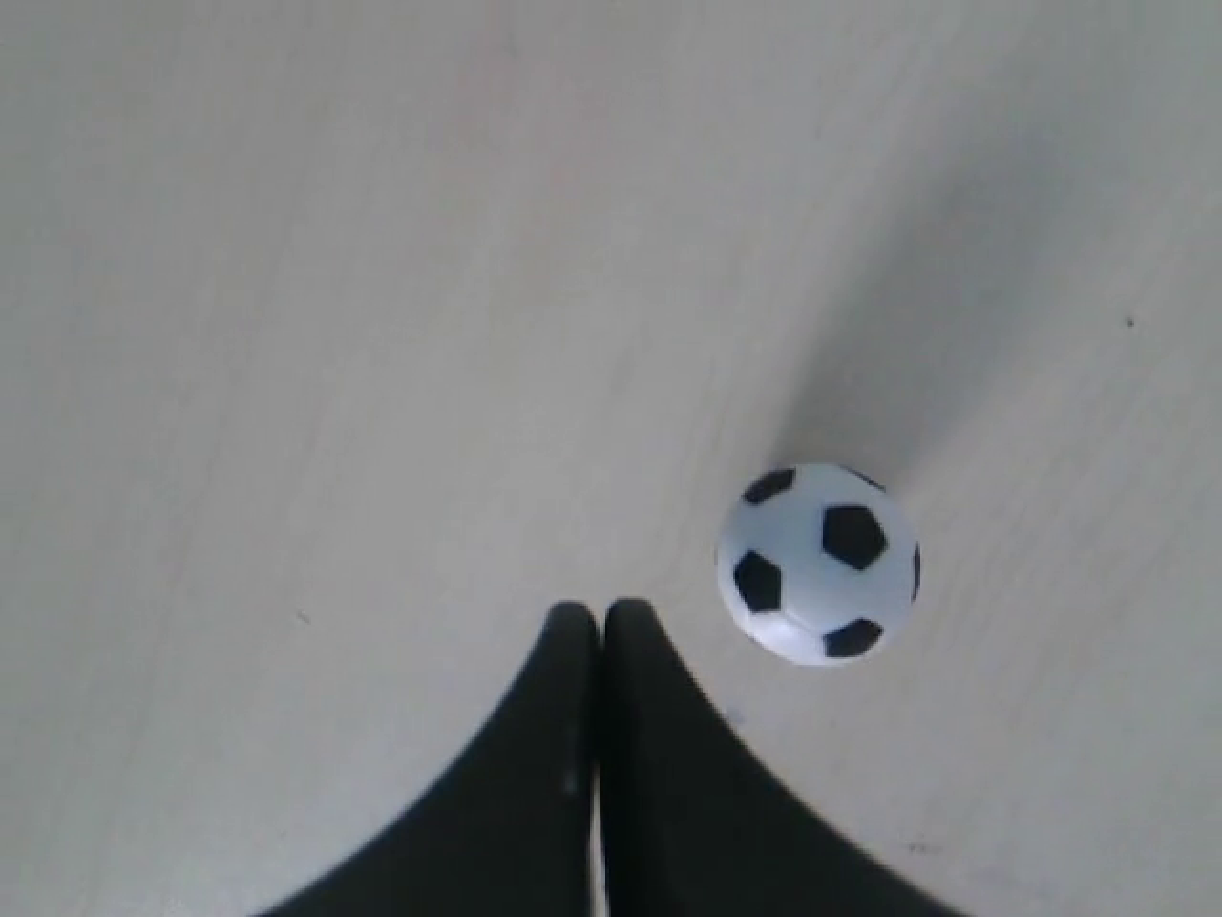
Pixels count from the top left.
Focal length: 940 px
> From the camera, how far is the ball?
15.2 centimeters
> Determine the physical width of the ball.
3.3 centimeters
